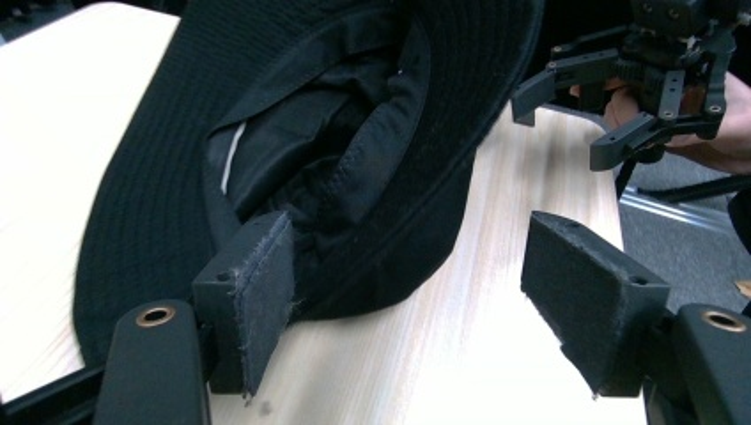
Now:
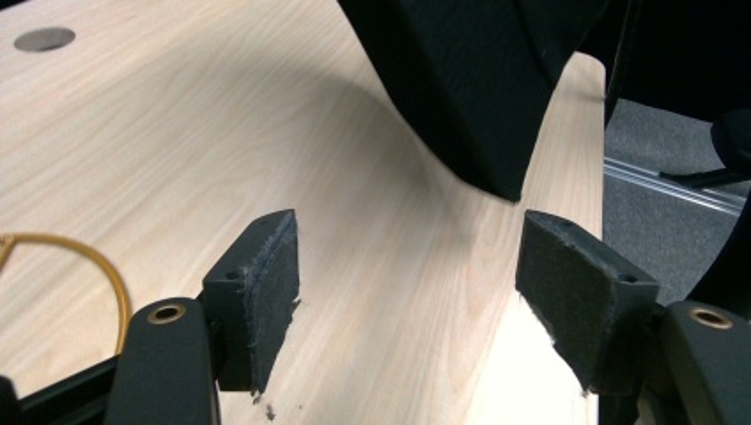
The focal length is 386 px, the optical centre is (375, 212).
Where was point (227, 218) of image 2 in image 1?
hidden
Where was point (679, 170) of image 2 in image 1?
[655, 185]
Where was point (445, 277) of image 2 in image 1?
out of view
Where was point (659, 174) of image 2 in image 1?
[637, 190]
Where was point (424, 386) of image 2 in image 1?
out of view
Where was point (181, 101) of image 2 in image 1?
hidden
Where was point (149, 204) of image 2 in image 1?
hidden
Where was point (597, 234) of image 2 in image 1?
hidden
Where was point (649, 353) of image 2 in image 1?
on the gripper
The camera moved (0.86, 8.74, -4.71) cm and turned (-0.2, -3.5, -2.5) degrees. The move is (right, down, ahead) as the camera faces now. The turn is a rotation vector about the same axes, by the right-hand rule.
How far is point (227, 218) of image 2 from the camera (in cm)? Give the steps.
Match in image 1: hidden, so can't triangulate
Depth: about 24.7 cm
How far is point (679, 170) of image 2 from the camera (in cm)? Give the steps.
Match in image 1: (655, 185)
Lens distortion: small
With the camera's turn undone = (655, 185) rotated by (0.2, 3.5, 2.5) degrees = (694, 196)
Disparity in y = 196 - 170 = 26 px
Pixels from centre = 196 - 212 = -16 px
Depth = (focal length * move down - pixels from centre * move ahead) / disparity = (386 * 8.74 - (-16) * (-4.71)) / 26 = (3373.64 - 75.36) / 26 = 3298.28 / 26 = 126.9 cm
